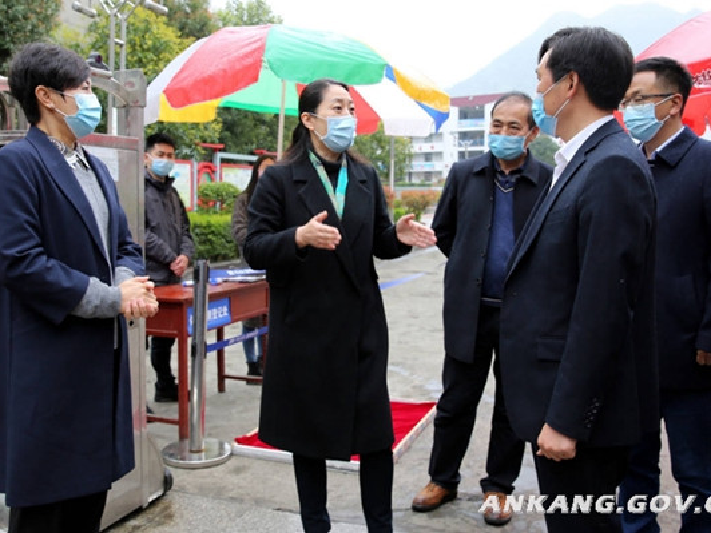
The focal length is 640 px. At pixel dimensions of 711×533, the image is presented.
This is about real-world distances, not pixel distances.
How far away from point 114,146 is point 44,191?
1022 mm

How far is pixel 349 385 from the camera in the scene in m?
2.36

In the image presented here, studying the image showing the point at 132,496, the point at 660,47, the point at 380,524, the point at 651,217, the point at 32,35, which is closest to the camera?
the point at 651,217

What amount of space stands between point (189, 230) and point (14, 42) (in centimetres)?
953

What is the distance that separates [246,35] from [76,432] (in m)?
2.92

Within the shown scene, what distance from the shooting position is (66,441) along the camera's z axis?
188 centimetres

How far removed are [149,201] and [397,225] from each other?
7.87ft

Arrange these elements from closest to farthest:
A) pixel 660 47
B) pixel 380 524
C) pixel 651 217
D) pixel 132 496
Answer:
pixel 651 217, pixel 380 524, pixel 132 496, pixel 660 47

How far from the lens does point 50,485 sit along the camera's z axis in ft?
6.08

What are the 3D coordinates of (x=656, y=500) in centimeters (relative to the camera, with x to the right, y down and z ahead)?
(131, 101, 275)

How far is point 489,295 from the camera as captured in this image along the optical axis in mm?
2944

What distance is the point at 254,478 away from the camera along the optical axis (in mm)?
3432

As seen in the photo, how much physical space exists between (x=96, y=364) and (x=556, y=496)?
1369mm

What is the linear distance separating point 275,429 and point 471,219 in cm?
134

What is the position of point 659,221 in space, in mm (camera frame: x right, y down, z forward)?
(1143, -171, 2384)

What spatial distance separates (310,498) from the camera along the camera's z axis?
2.42m

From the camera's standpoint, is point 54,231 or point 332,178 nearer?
point 54,231

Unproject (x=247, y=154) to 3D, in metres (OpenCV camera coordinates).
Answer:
(-3.47, -3.62, 20.65)

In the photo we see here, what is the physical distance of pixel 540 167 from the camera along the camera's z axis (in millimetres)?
3056

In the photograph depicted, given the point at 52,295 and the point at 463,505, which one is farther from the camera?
the point at 463,505

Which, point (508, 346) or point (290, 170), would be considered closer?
point (508, 346)

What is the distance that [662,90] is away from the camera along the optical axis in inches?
97.5

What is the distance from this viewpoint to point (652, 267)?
1641mm
